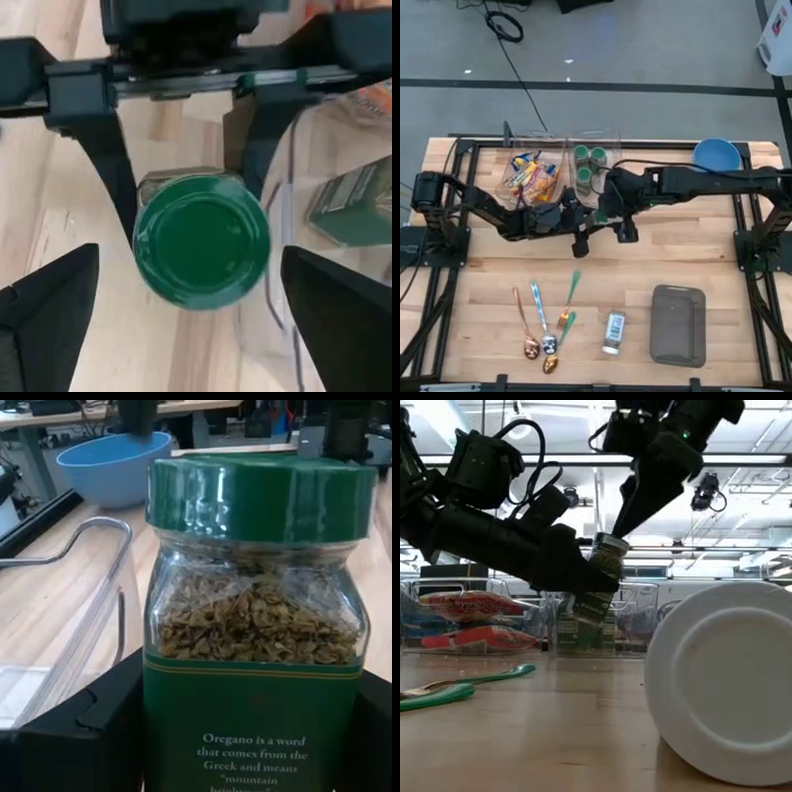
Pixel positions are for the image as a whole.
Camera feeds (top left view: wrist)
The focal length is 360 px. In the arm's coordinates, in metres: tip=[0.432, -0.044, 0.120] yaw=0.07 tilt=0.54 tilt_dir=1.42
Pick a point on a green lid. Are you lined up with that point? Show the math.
Green lid: at (201, 242)
Going straight down, the gripper lands at: (190, 256)
Offset right in the picture ≈ 0.003 m
Offset up in the picture ≈ 0.005 m
Picture right, in the arm's axes = (cos(yaw), sin(yaw)) = (cos(0.07), sin(0.07)) = (0.998, 0.070)
Picture up, in the arm's axes = (-sin(yaw), cos(yaw)) = (-0.070, 0.998)
Move = offset right × picture right + offset up × picture up = 0.003 × (0.998, 0.070) + 0.005 × (-0.070, 0.998) = (0.003, 0.005) m
Target = tip + move = (0.432, -0.044) + (0.003, 0.005) = (0.435, -0.039) m
Length of the move = √(0.003² + 0.005²) = 0.006 m
Lined up (within 0.02 m)? 0.006 < 0.02, so yes
